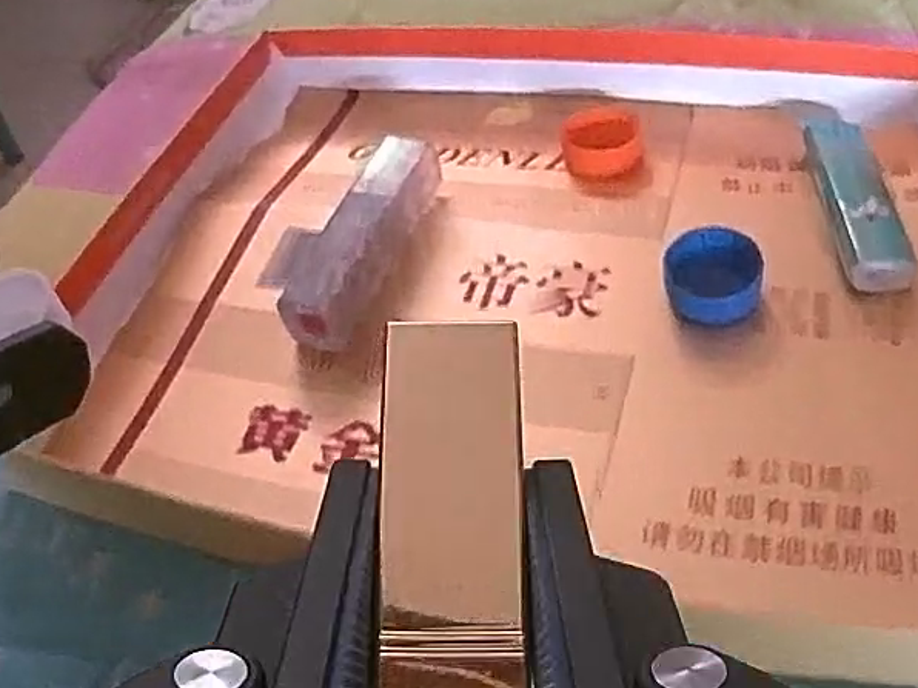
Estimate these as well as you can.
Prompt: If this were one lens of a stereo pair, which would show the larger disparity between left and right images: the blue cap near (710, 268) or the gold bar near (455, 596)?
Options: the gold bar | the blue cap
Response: the gold bar

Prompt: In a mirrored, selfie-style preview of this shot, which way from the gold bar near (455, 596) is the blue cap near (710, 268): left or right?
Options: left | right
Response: left

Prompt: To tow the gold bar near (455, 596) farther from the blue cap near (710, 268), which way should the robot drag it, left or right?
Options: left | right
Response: left

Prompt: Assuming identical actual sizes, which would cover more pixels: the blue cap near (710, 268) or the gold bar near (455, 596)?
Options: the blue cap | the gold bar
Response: the gold bar

